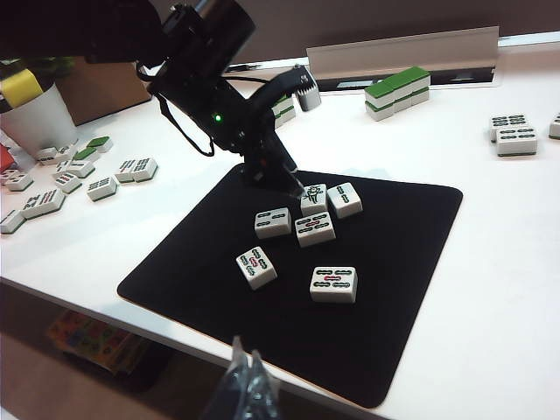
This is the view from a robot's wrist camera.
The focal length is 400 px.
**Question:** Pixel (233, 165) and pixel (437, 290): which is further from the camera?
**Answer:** pixel (233, 165)

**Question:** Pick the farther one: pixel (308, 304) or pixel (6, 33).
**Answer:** pixel (308, 304)

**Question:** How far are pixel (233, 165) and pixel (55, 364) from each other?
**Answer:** about 51.2 inches

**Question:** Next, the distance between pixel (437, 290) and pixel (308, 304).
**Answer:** about 5.0 inches

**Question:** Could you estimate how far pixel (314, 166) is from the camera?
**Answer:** about 23.9 inches

